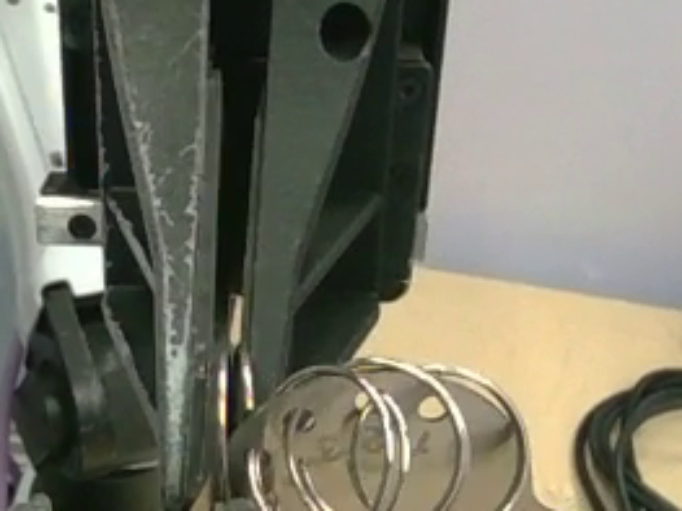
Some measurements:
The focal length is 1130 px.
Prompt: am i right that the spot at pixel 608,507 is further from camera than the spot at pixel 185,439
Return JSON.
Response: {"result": true}

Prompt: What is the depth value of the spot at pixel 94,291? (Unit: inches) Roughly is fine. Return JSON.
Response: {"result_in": 18}

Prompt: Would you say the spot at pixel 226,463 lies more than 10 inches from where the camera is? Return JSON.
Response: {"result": false}

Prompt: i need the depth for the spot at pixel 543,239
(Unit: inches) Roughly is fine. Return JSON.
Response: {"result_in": 31}

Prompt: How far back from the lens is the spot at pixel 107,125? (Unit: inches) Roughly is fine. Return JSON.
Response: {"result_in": 7}

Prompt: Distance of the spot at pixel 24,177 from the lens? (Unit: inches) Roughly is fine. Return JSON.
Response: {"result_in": 19}

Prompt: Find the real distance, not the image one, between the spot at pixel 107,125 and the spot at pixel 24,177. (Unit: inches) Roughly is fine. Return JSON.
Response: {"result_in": 12}

